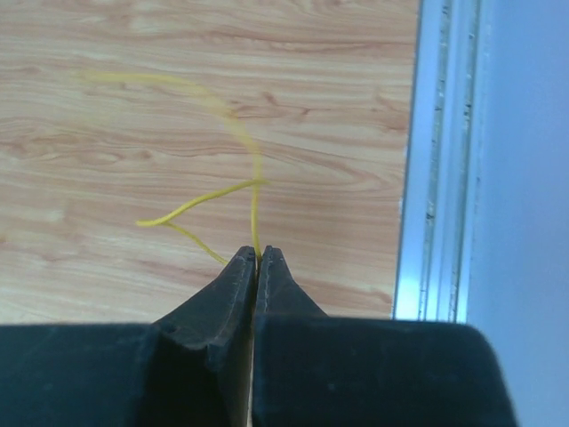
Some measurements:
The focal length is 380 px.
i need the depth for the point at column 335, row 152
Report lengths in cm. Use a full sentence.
The distance between the lens and the point at column 335, row 152 is 38.1 cm.
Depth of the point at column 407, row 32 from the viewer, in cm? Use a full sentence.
The distance from the camera to the point at column 407, row 32 is 38.9 cm.
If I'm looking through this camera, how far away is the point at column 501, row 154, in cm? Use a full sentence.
The z-distance from the camera to the point at column 501, row 154 is 37.4 cm.
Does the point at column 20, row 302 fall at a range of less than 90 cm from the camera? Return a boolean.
True
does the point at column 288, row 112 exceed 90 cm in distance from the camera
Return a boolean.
False
